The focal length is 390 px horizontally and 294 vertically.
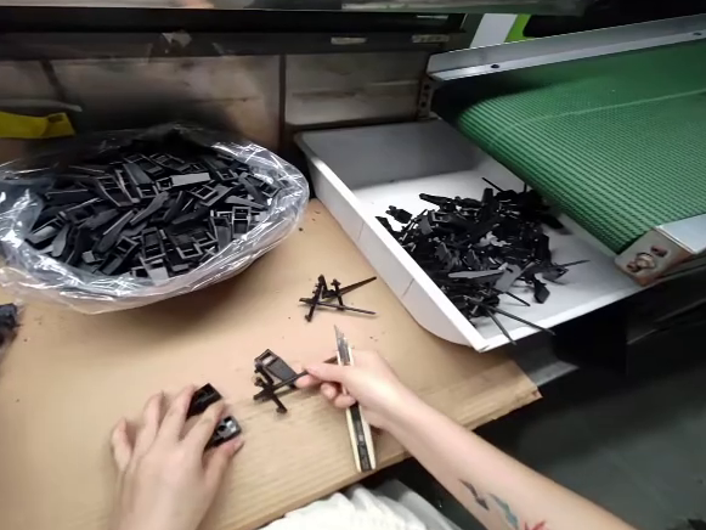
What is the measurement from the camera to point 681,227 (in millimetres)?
355

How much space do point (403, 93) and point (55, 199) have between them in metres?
0.527

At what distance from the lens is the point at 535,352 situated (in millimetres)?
501

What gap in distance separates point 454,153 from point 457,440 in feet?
2.049

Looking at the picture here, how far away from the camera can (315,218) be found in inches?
23.23

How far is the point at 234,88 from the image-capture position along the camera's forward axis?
45.7 cm

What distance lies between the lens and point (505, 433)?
1.218m

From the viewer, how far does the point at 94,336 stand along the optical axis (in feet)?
1.423

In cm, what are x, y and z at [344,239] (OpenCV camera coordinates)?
(-1.3, -5.2, 57.0)

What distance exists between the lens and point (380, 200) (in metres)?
0.642

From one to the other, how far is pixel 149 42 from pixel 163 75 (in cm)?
5.1

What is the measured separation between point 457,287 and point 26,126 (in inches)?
21.05

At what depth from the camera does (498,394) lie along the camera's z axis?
0.454m

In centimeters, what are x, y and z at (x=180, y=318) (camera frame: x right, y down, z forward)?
(-20.1, 7.8, 46.1)

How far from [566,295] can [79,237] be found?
0.543 m

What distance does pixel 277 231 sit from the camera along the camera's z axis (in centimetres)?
41.1

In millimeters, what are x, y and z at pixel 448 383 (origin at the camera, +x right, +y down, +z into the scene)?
(100, 162, 454)
